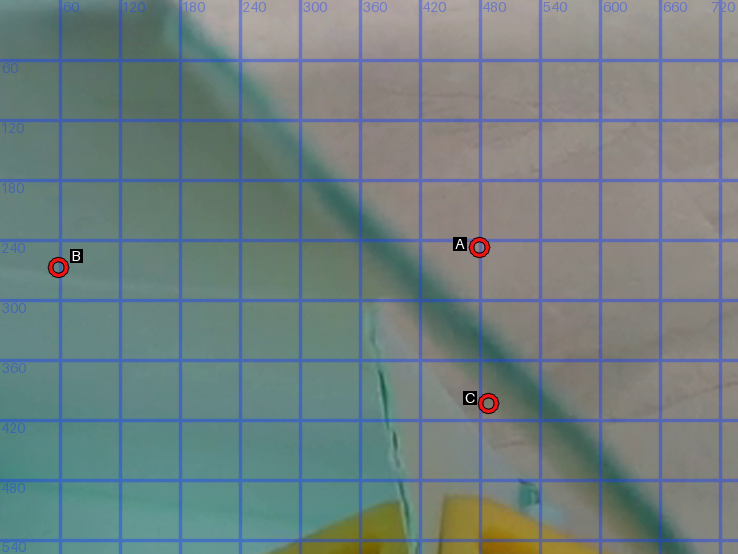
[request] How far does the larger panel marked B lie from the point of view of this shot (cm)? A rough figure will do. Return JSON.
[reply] {"value_cm": 10}
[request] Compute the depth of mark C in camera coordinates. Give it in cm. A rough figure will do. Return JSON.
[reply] {"value_cm": 21}
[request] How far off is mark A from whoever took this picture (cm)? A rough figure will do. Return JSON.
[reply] {"value_cm": 23}
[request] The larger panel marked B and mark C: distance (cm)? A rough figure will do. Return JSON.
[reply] {"value_cm": 13}
